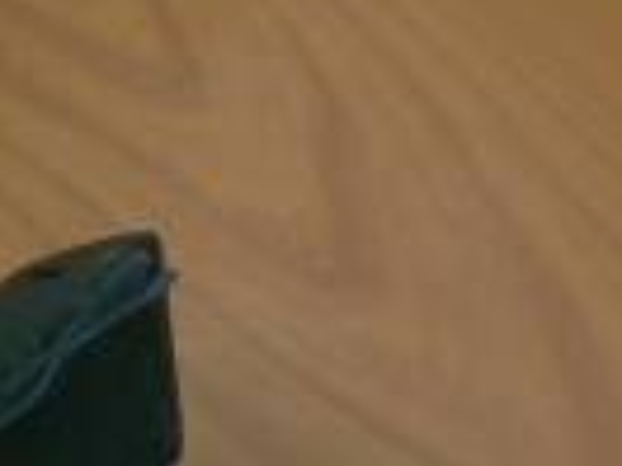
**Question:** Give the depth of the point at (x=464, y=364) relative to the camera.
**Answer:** It's roughly 152mm from the lens.

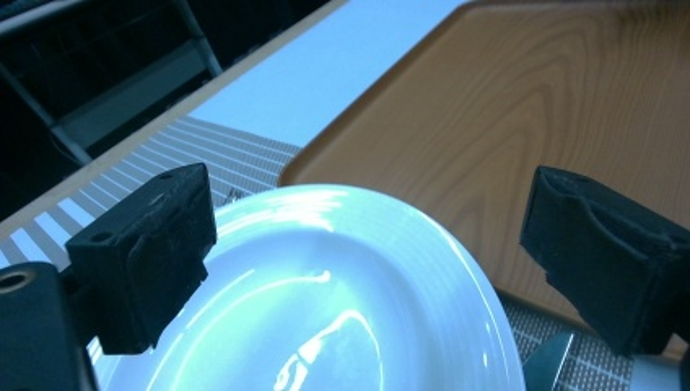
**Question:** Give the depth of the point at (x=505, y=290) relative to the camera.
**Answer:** It's roughly 167mm from the lens.

